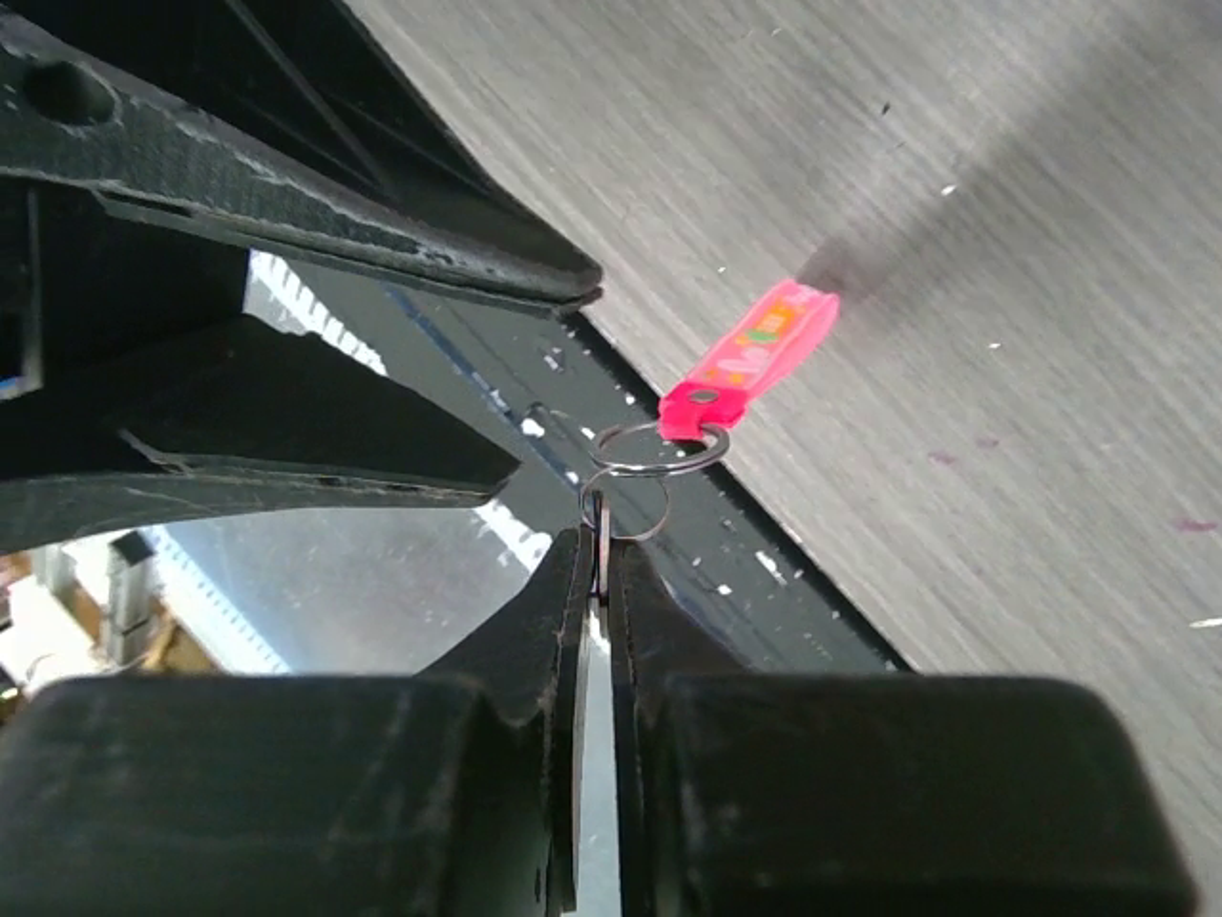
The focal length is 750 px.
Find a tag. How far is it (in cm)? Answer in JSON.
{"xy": [791, 319], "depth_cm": 21.7}
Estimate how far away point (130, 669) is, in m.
0.803
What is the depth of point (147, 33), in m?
0.117
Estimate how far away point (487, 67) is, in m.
0.277
